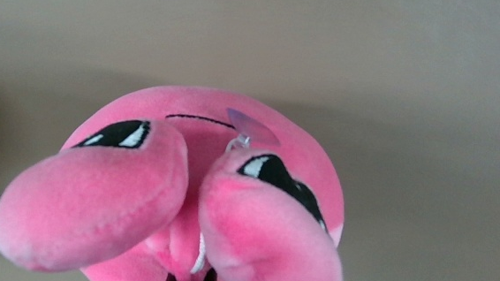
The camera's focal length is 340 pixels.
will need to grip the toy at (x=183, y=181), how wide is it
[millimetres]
The toy at (x=183, y=181): about 92 millimetres.

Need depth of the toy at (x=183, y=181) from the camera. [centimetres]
That's 10.4 centimetres.

